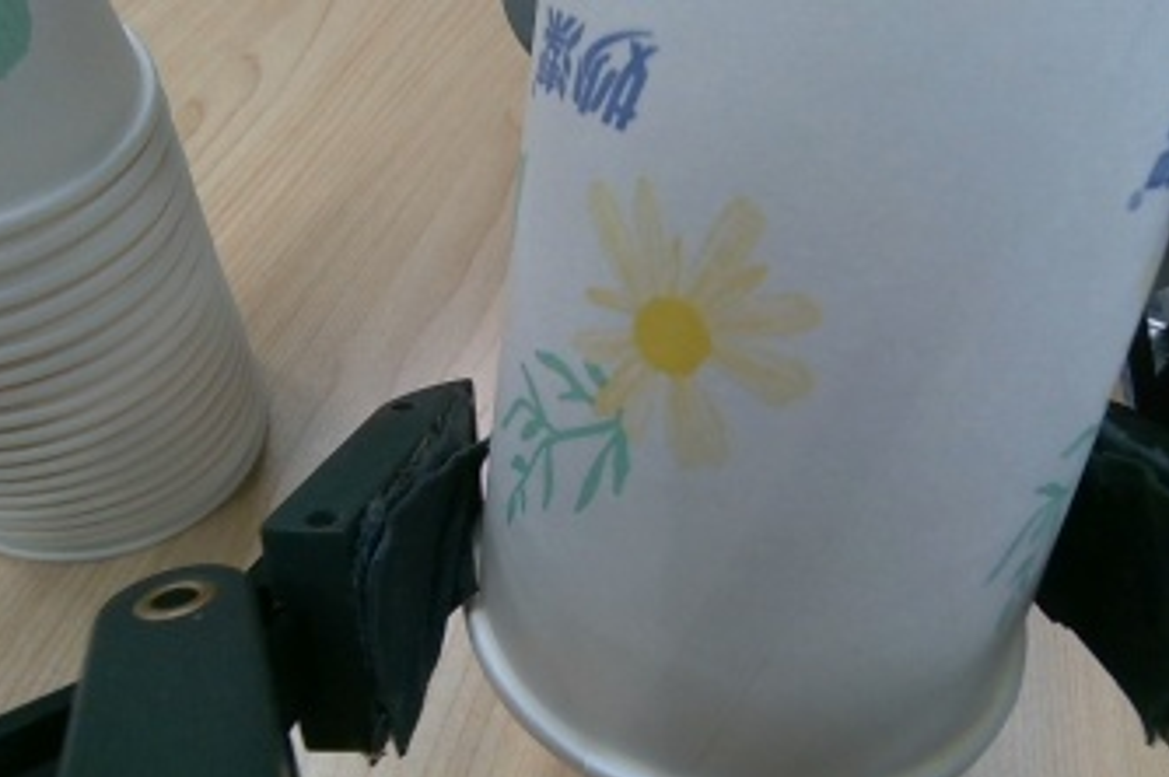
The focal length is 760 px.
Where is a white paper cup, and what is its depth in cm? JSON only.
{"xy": [852, 190], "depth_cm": 5.6}
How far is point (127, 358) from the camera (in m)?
0.14
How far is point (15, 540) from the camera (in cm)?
16.3
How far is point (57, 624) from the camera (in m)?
0.16
